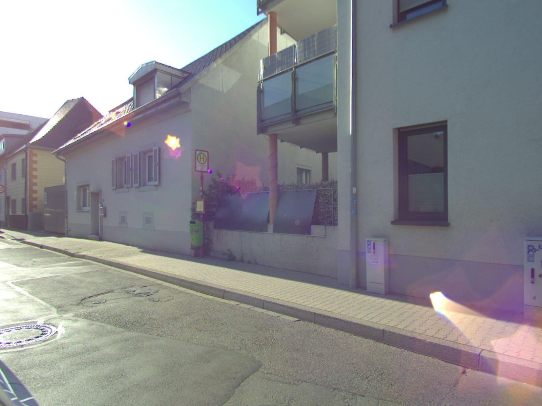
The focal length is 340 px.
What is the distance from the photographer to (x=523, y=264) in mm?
4535

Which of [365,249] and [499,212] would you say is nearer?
[499,212]

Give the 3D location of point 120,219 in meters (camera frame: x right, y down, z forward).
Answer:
(-6.07, 0.65, 13.59)

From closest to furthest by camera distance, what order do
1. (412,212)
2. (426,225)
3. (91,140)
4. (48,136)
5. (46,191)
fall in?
(426,225)
(412,212)
(91,140)
(46,191)
(48,136)

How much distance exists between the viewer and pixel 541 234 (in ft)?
13.7

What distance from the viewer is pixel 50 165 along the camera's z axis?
26312mm

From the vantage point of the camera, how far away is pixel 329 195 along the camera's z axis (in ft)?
23.6

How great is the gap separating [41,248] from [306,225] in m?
11.7

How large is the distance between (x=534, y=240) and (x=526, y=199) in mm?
596

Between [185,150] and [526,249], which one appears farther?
[185,150]

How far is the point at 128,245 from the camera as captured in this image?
12.8 m

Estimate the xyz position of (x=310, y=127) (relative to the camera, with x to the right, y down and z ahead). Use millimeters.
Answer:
(918, -1695, 7826)

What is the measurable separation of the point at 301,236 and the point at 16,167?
29.8m

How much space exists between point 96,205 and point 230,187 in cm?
953

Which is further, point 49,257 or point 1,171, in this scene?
point 1,171

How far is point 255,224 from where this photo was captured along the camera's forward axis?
8489 mm

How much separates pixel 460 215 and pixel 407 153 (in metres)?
1.32

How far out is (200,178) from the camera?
31.6 ft

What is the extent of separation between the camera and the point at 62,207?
2059 cm

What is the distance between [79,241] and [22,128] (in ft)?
158

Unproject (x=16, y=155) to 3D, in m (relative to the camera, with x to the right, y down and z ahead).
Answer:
(-20.76, -3.77, 27.34)

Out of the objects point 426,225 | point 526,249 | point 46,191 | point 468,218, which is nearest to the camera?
point 526,249

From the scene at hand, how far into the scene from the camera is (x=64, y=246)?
41.5ft
